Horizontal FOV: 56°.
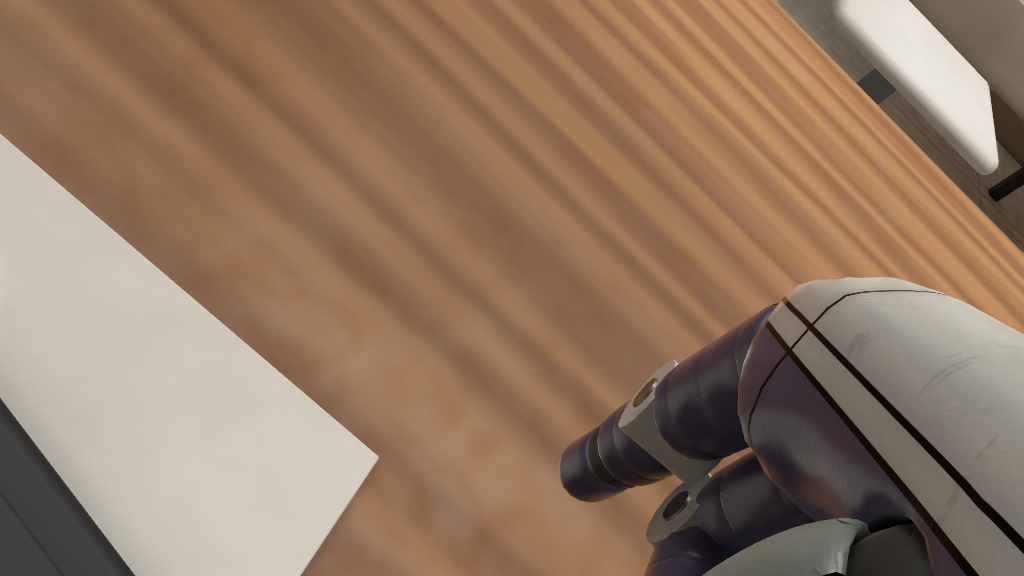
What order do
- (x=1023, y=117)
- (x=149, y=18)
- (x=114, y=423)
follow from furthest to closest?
1. (x=1023, y=117)
2. (x=149, y=18)
3. (x=114, y=423)

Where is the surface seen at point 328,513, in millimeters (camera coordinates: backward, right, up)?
(-315, -60, -74)

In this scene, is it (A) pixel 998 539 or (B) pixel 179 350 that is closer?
(A) pixel 998 539

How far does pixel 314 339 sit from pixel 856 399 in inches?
11.00

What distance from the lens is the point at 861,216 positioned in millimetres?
749

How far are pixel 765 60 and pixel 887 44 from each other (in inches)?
52.93

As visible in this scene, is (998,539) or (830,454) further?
(830,454)

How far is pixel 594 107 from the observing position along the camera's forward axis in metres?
0.58

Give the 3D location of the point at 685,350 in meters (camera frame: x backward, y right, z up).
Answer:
(-0.499, 0.091, -0.033)

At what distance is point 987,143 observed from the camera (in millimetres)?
2045

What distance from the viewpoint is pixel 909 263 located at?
2.483ft

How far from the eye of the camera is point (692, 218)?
580 millimetres

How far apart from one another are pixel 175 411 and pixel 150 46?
0.16 metres

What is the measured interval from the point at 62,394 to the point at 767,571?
253mm

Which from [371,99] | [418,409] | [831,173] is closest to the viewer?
[418,409]

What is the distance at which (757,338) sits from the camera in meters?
0.12

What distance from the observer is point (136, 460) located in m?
0.28

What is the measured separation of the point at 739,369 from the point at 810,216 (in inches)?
22.97

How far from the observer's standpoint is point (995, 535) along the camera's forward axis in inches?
2.70

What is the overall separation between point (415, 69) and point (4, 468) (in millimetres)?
301

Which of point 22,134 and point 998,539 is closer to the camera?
point 998,539

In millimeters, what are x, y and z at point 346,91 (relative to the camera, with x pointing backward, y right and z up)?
(-444, -77, 91)

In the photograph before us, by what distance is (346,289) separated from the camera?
1.237 feet
